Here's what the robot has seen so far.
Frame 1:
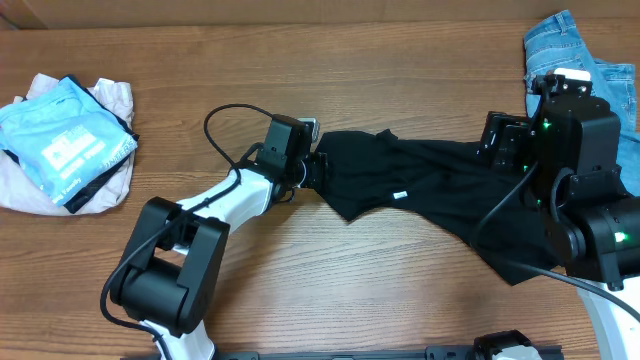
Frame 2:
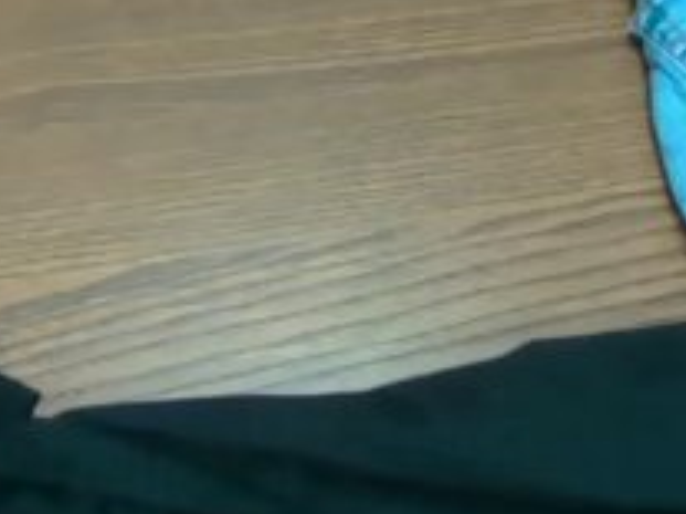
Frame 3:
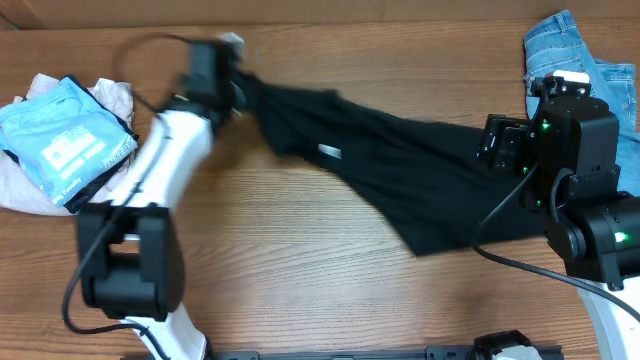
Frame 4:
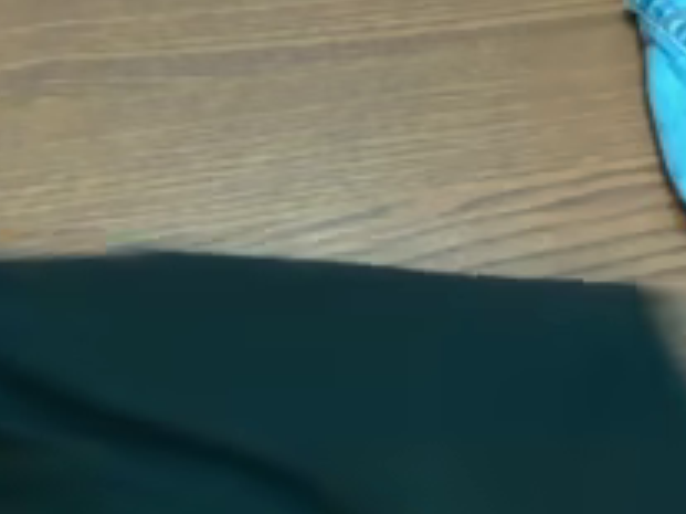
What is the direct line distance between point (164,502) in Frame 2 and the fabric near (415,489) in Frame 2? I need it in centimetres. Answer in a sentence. The estimated distance from the fabric near (415,489) in Frame 2 to point (164,502) in Frame 2 is 9.7cm.
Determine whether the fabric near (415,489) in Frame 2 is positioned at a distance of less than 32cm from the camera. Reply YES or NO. NO
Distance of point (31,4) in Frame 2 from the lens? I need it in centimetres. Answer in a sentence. Point (31,4) in Frame 2 is at a depth of 53.9cm.
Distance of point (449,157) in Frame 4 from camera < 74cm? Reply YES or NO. YES
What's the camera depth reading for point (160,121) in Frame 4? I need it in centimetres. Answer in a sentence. Point (160,121) in Frame 4 is at a depth of 50.0cm.
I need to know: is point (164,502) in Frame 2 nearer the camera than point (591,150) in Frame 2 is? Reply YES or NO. YES
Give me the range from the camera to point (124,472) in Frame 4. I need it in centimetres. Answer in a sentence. The distance between the camera and point (124,472) in Frame 4 comes out to 43.1cm.
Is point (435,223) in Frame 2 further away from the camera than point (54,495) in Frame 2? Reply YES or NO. YES
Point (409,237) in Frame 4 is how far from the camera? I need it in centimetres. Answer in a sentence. Point (409,237) in Frame 4 is at a depth of 47.7cm.
